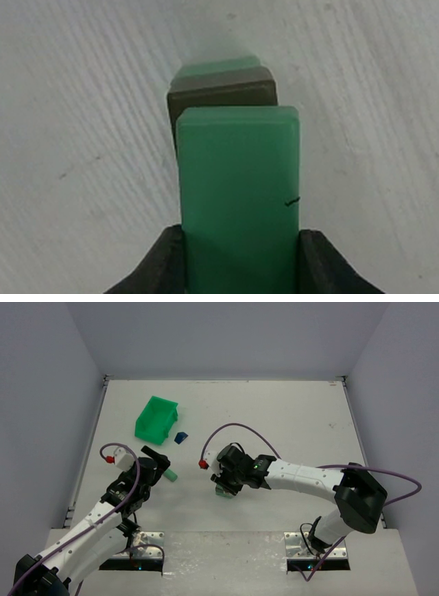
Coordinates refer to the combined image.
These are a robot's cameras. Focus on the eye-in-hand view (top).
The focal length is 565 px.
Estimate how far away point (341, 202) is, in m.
0.219
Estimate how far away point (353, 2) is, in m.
0.198
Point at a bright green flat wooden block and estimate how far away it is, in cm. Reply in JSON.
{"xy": [239, 173], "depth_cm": 13.6}
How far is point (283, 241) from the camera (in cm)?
14.0
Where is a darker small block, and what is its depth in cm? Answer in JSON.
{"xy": [219, 91], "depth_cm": 14.7}
